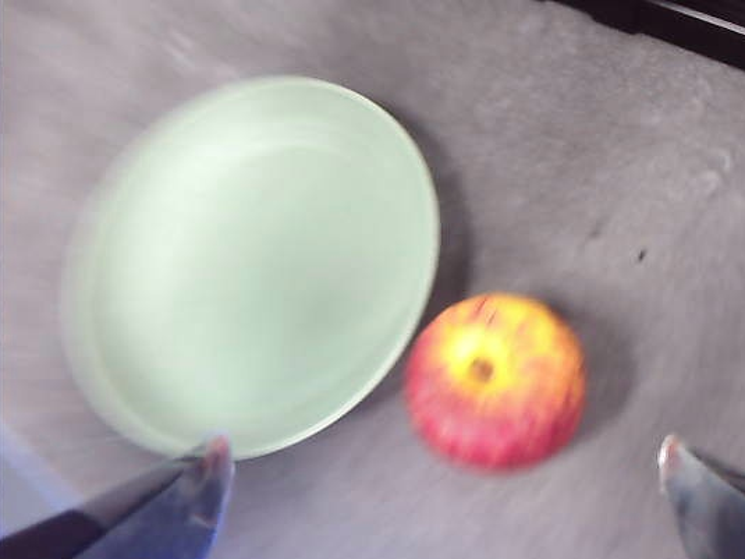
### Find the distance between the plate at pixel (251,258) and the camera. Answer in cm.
About 34.4 centimetres.

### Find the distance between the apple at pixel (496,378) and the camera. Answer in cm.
About 23.2 centimetres.

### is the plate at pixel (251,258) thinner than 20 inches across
Yep.

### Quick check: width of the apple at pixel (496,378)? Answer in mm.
About 69 millimetres.

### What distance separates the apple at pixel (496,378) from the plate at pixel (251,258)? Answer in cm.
About 17.8 centimetres.

